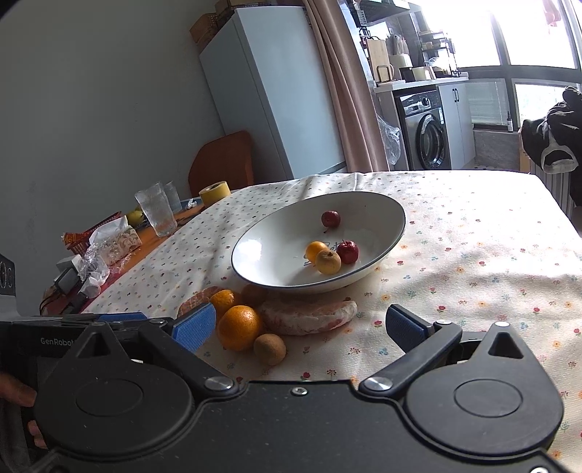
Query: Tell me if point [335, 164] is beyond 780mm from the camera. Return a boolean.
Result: true
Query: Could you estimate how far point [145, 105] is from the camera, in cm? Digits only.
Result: 113.4
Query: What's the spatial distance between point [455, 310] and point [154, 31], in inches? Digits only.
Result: 69.1
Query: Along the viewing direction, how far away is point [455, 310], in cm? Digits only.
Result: 19.2
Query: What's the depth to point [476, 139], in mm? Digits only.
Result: 2107
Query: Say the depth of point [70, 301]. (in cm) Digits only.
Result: 44.8
